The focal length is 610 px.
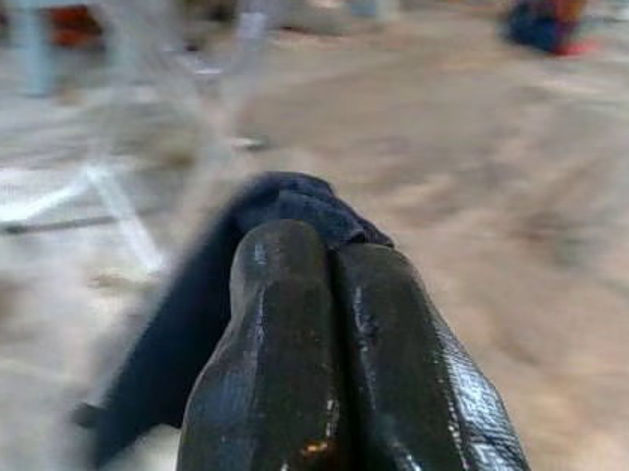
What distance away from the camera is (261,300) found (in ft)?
0.227

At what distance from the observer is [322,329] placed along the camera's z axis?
6.7cm

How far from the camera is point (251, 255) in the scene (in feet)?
0.274

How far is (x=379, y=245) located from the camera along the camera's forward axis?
0.092 metres

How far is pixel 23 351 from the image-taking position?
975 mm

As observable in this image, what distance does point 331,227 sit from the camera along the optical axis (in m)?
0.100

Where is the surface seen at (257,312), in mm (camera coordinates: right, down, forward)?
(-6, 9, 68)

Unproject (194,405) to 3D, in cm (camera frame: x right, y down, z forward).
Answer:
(-1.3, 1.8, 6.3)

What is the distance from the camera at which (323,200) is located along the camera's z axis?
0.107 metres

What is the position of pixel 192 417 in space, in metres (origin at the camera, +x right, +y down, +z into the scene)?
(-0.013, 0.019, 0.062)

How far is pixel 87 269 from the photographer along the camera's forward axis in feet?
3.706

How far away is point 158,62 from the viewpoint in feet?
2.341
